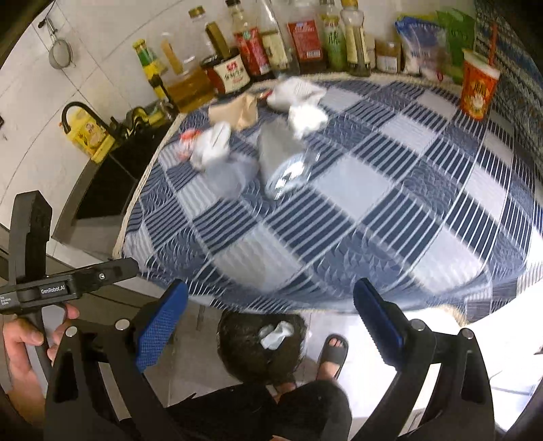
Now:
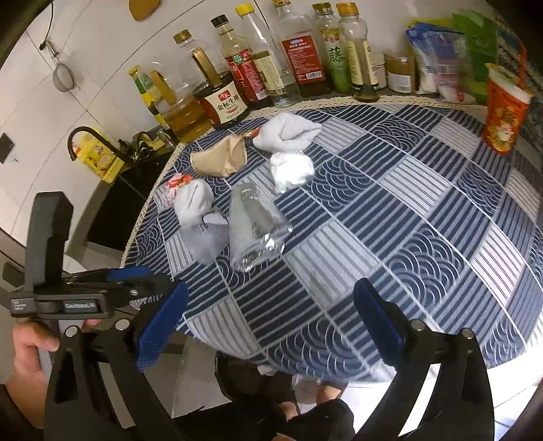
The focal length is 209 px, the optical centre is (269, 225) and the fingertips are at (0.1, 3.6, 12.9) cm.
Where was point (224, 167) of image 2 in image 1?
[238, 121]
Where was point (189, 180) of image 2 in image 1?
[205, 131]
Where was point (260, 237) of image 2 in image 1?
[296, 159]
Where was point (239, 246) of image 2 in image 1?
[275, 168]
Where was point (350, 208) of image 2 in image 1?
[360, 148]
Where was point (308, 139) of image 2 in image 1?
[316, 99]
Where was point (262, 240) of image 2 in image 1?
[299, 159]
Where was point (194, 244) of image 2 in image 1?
[219, 180]
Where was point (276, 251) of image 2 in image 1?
[304, 177]
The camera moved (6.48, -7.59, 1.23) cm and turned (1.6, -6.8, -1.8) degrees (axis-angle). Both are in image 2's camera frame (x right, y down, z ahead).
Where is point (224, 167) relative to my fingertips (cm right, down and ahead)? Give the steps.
In image 1: (238, 121)
Lens distortion: noticeable, but triangulation still works here
Without the rotation = (238, 121) rotated by (-1.6, 6.8, 1.8) degrees = (266, 129)
Shift in x = 266 - 224 = 42 px
Pixels from centre = 266 - 269 = -3 px
Depth = (focal length * move right - pixels from centre * move ahead) / shift = (209 * 6.48 - (-3) * 1.23) / 42 = (1354.32 - (-3.69)) / 42 = 1358.01 / 42 = 32.3 cm
Right of the camera ~ -7.1 cm
Down from the camera ~ -9.4 cm
From the fingertips = (right, down, depth) - fingertips = (-7.1, -9.4, 32.3) - (0.1, 3.6, 12.9) = (-7.2, -13.0, 19.4) cm
Is that point where the fingertips would close? no
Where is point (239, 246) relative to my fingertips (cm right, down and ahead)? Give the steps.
In image 1: (275, 168)
Lens distortion: small
Without the rotation = (275, 168) rotated by (-1.6, 6.8, 1.8) degrees = (302, 174)
Shift in y = 174 - 246 = -72 px
Pixels from centre = 174 - 225 = -51 px
Depth = (focal length * move down - pixels from centre * move ahead) / shift = (209 * (-7.59) - (-51) * 1.23) / (-72) = (-1586.31 - (-62.73)) / (-72) = -1523.58 / (-72) = 21.2 cm
Right of the camera = (x - centre x) * depth / focal length = (239 - 269) * 21.2 / 209 = -3.0 cm
Down from the camera = (y - centre y) * depth / focal length = (246 - 225) * 21.2 / 209 = 2.1 cm
From the fingertips = (right, down, depth) - fingertips = (-3.0, 2.1, 21.2) - (0.1, 3.6, 12.9) = (-3.1, -1.5, 8.3) cm
Is that point where the fingertips would close? no
